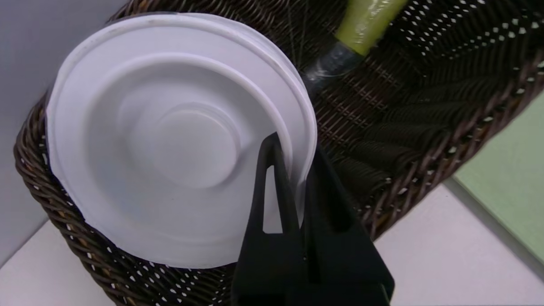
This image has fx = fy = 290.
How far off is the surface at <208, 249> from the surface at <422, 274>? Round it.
around 0.18 m

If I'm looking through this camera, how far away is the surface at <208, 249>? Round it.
around 0.18 m

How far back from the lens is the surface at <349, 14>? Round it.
around 0.16 m

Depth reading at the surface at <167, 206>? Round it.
around 0.18 m

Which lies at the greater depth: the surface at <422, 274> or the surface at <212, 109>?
the surface at <422, 274>

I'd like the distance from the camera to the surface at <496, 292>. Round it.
around 0.23 m

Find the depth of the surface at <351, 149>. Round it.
around 0.24 m

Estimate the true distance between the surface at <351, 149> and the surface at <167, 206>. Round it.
around 0.15 m

